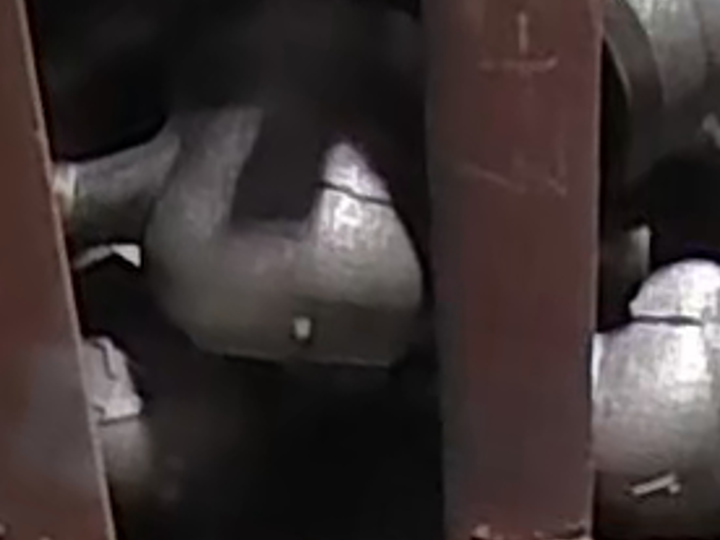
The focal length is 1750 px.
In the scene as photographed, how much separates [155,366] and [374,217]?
8.5 cm

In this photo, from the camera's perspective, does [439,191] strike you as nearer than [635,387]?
Yes

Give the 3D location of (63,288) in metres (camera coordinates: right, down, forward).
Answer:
(-0.073, 0.005, 0.430)

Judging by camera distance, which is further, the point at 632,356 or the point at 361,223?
the point at 632,356

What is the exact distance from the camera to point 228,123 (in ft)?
1.400

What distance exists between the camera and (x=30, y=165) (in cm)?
41.1

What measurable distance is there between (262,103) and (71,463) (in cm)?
11.2

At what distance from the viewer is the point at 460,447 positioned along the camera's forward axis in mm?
461

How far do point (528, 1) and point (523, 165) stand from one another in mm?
41

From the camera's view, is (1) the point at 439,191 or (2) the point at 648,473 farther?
(2) the point at 648,473

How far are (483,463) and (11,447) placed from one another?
124 mm

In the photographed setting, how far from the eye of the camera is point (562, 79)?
1.287ft

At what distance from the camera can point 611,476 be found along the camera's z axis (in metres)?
0.469

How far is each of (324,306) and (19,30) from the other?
0.097m

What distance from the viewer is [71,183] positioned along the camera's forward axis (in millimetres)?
442

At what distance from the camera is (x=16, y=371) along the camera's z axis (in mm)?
444

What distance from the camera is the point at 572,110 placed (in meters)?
0.395

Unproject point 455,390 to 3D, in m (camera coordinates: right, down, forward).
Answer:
(0.024, 0.031, 0.450)

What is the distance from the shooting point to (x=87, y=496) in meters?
0.468

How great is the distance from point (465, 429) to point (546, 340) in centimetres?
3.6

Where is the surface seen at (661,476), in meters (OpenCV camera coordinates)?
(0.080, 0.055, 0.466)
